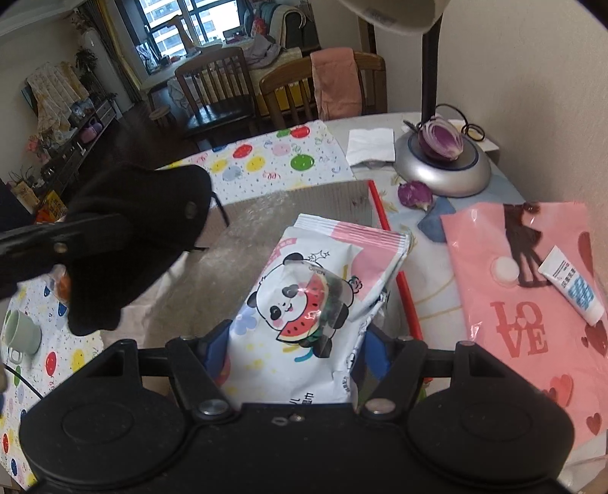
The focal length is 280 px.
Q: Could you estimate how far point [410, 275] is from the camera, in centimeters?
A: 31.8
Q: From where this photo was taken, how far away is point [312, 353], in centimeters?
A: 11.9
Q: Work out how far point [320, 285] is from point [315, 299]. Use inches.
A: 0.3
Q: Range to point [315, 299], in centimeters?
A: 13.0
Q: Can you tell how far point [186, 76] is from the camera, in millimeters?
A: 1453
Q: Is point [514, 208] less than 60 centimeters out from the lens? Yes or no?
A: Yes
